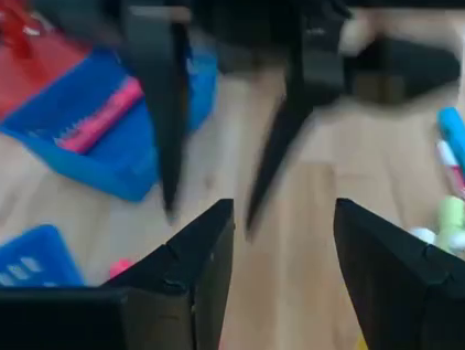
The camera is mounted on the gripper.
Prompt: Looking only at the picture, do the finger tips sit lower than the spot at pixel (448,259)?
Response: No.

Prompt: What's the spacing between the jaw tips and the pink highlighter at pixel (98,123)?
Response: About 254 mm.

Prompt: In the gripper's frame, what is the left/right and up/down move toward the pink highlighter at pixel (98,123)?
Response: 147 mm to the left / 25 mm down.

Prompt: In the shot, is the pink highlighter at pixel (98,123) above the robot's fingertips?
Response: Yes.

